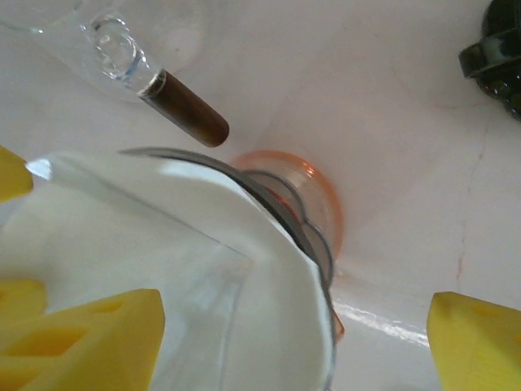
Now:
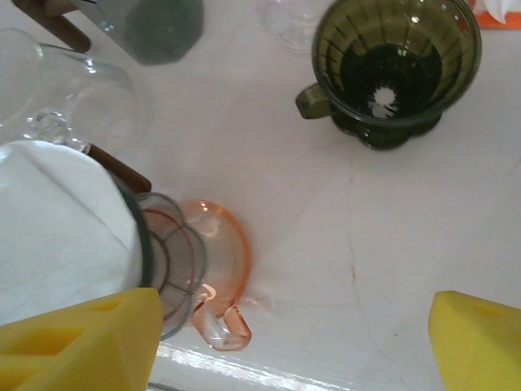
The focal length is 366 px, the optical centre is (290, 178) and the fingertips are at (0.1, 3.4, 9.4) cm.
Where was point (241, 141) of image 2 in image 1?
[344, 82]
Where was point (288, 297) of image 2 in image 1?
[379, 280]
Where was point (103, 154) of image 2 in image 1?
[179, 86]
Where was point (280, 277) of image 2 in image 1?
[373, 257]
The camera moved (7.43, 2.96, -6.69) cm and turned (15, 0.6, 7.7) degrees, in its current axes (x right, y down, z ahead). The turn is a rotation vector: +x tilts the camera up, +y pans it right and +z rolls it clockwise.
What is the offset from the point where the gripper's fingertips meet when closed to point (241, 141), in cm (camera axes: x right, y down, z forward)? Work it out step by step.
Match in image 1: (344, 82)
Lens distortion: small
With the camera's turn undone = (344, 82) rotated by (-15, -0.6, -7.7) degrees = (332, 174)
Disparity in x = 332 − 241 = 91 px
Pixels from centre = 332 − 290 = 42 px
Depth = (focal length × move right − pixels from centre × move ahead) ÷ disparity = (366 × 7.43 − 42 × (-6.69)) ÷ 91 = (2719.38 − (-280.98)) ÷ 91 = 3000.36 ÷ 91 = 33.0 cm
Right of the camera = (x − centre x) × depth ÷ focal length = (241 − 290) × 33.0 ÷ 366 = -4.4 cm
Down from the camera = (y − centre y) × depth ÷ focal length = (141 − 178) × 33.0 ÷ 366 = -3.3 cm
Offset = (right, down, depth) − fingertips = (-4.4, -3.3, 33.0) − (0.1, 3.4, 9.4) = (-4.5, -6.7, 23.6) cm
If I closed now, would that point be between the fingertips? no
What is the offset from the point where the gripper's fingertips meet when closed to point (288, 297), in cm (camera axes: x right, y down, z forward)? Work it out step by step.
Match in image 1: (379, 280)
Lens distortion: small
With the camera's turn undone = (379, 280) rotated by (-15, -0.6, -7.7) degrees = (406, 379)
Disparity in x = 406 − 288 = 118 px
Pixels from centre = 406 − 290 = 116 px
Depth = (focal length × move right − pixels from centre × move ahead) ÷ disparity = (366 × 7.43 − 116 × (-6.69)) ÷ 118 = (2719.38 − (-776.04)) ÷ 118 = 3495.42 ÷ 118 = 29.6 cm
Right of the camera = (x − centre x) × depth ÷ focal length = (288 − 290) × 29.6 ÷ 366 = -0.2 cm
Down from the camera = (y − centre y) × depth ÷ focal length = (297 − 178) × 29.6 ÷ 366 = 9.6 cm
Offset = (right, down, depth) − fingertips = (-0.2, 9.6, 29.6) − (0.1, 3.4, 9.4) = (-0.3, 6.2, 20.2) cm
If I closed now, would that point be between the fingertips? no
